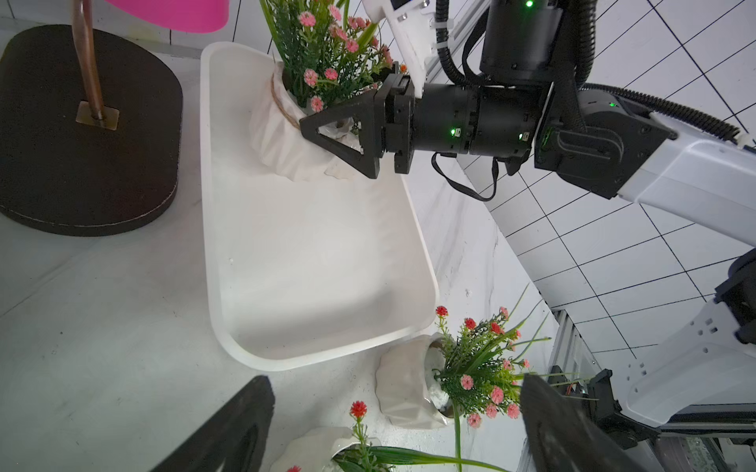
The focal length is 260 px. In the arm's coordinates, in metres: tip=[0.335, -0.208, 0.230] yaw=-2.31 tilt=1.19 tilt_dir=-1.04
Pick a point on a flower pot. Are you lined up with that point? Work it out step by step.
Flower pot: at (297, 159)
Where the gripper would land if lowered vertically: (249, 417)
Offset right in the picture ≈ -0.034 m (as if seen from straight overhead; perspective puts the point's pixel right of the landing spot)
Offset up in the picture ≈ 0.202 m
Picture right, in the arm's axes = (cos(yaw), sin(yaw)) = (cos(-2.31), sin(-2.31)) = (-0.674, -0.739)
Picture up, in the arm's axes = (-sin(yaw), cos(yaw)) = (0.739, -0.674)
Move = offset right × picture right + offset up × picture up = -0.034 × (-0.674, -0.739) + 0.202 × (0.739, -0.674) = (0.172, -0.111) m
Target = tip + move = (0.335, -0.208) + (0.172, -0.111) = (0.507, -0.319) m
Length of the move = √(0.172² + (-0.111)²) = 0.205 m
Lined up (within 0.02 m)? 0.205 ≥ 0.02, so no
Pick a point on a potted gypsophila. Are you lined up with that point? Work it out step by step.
Potted gypsophila: at (334, 58)
Where the gripper would land if lowered vertically: (249, 417)
Offset right in the picture ≈ -0.040 m (as if seen from straight overhead; perspective puts the point's pixel right of the landing spot)
Offset up in the picture ≈ 0.237 m
Picture right, in the arm's axes = (cos(yaw), sin(yaw)) = (cos(-2.31), sin(-2.31)) = (-0.674, -0.739)
Picture up, in the arm's axes = (-sin(yaw), cos(yaw)) = (0.739, -0.674)
Move = offset right × picture right + offset up × picture up = -0.040 × (-0.674, -0.739) + 0.237 × (0.739, -0.674) = (0.202, -0.130) m
Target = tip + move = (0.335, -0.208) + (0.202, -0.130) = (0.537, -0.338) m
Length of the move = √(0.202² + (-0.130)²) = 0.240 m
Lined up (within 0.02 m)? 0.240 ≥ 0.02, so no
